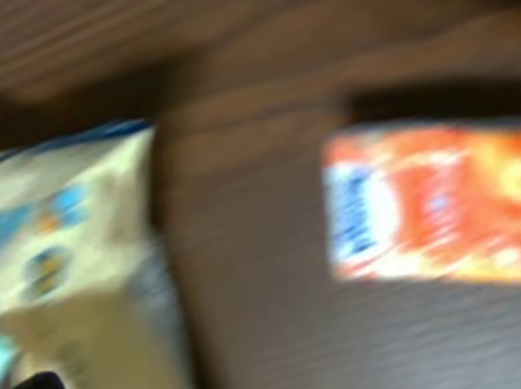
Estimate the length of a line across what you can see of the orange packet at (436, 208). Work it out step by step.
Real size ≈ 5.1 cm
Edge pixels: (436, 125), (436, 277)
Size in pixels = 277 − 125 = 152 px
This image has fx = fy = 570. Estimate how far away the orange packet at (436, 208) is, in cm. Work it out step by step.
Depth = focal length × real size ÷ size in pixels = 570 × 5.1 ÷ 152 = 19.1 cm
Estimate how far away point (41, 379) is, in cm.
8.8
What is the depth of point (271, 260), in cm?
24.0
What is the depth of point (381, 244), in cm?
19.6
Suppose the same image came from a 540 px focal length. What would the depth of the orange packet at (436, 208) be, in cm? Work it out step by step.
Depth = focal length × real size ÷ size in pixels = 540 × 5.1 ÷ 152 = 18.1 cm
